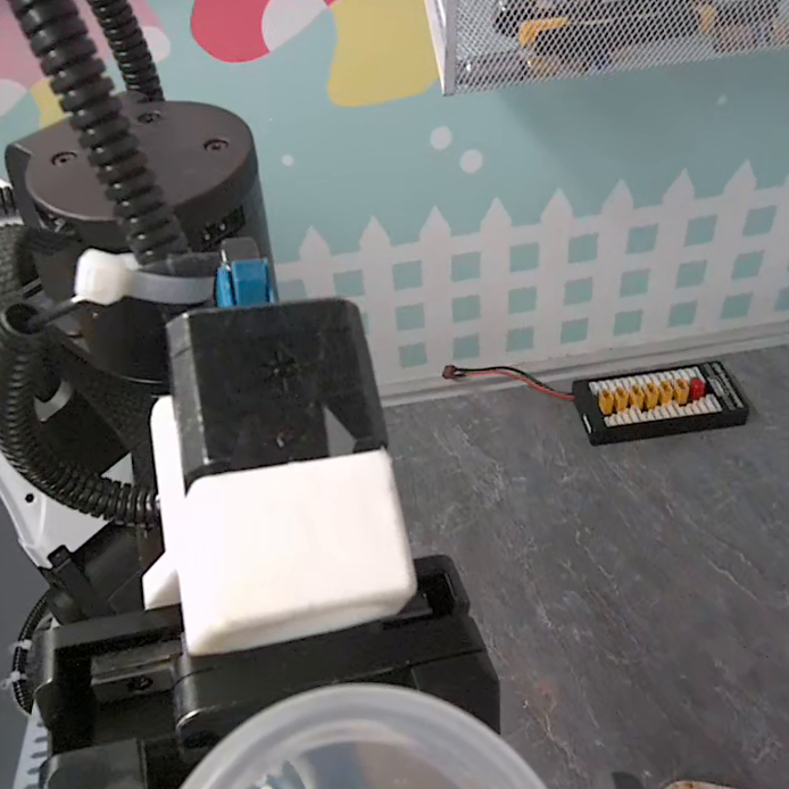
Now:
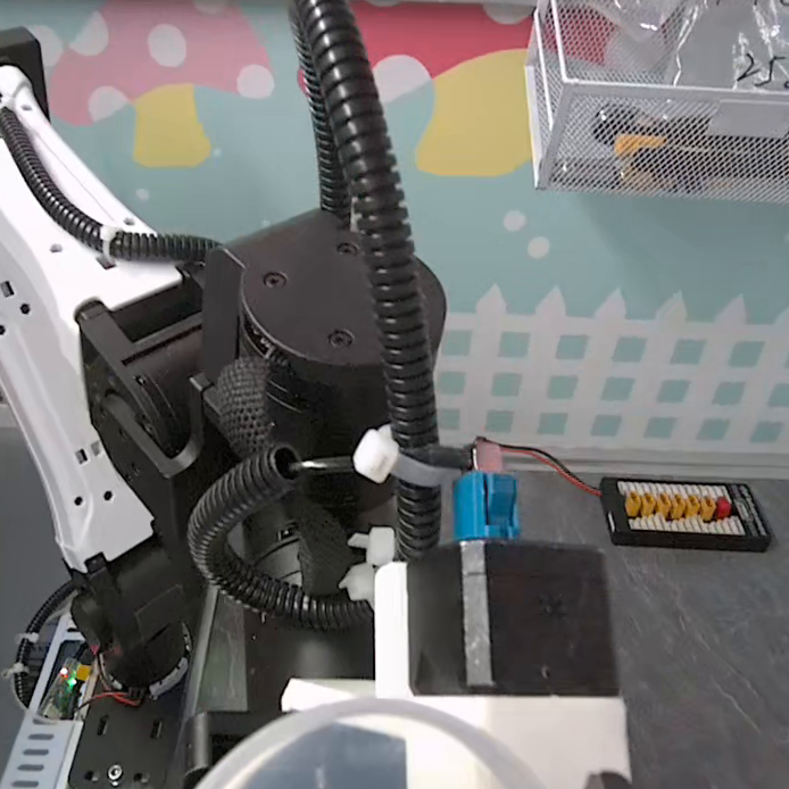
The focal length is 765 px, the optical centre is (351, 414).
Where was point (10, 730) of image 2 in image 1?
[16, 737]
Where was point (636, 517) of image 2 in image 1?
[611, 414]
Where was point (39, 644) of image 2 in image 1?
[33, 650]
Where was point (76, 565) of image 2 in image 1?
[41, 562]
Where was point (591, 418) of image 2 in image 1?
[558, 326]
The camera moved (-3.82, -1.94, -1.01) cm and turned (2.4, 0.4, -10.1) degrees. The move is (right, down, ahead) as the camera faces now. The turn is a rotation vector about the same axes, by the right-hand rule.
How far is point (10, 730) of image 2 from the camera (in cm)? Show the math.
Match in image 1: (16, 737)
Lens distortion: small, but non-square pixels can throw off triangulation
Depth by eye ≈ 57.1 cm
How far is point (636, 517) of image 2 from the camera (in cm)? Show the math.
Match in image 1: (611, 414)
Lens distortion: small
Corrected for the turn = (611, 414) rotated by (-2.4, -0.4, 10.1) degrees = (599, 491)
Shift in x = 599 - 636 = -37 px
Pixels from centre = 599 - 351 = 248 px
Depth = (focal length × move right - pixels from centre × move ahead) / shift = (765 × (-3.82) - 248 × (-1.01)) / (-37) = (-2922.3 - (-250.48)) / (-37) = -2671.82 / (-37) = 72.2 cm
